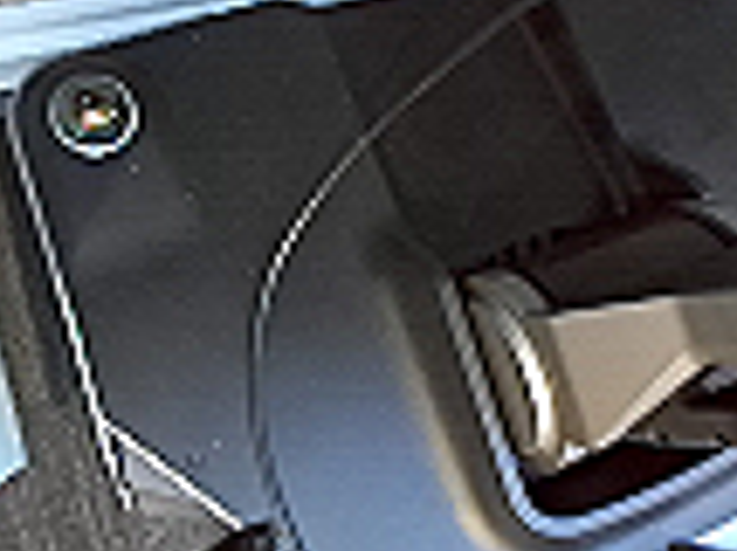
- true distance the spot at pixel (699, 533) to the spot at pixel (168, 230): 0.411 metres
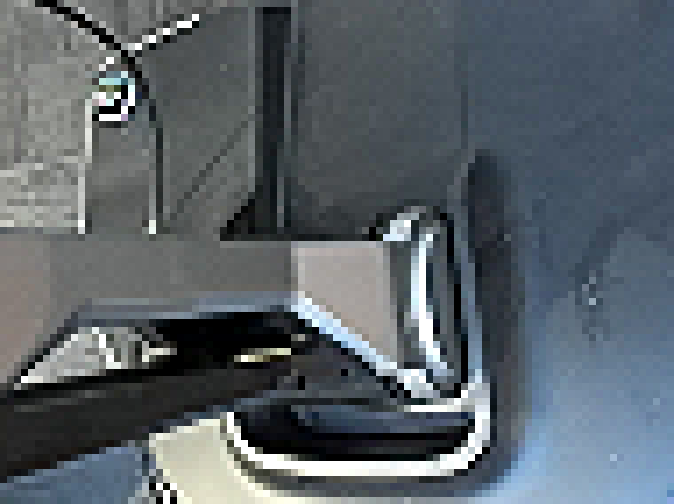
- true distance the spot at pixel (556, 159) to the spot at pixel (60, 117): 0.939 metres
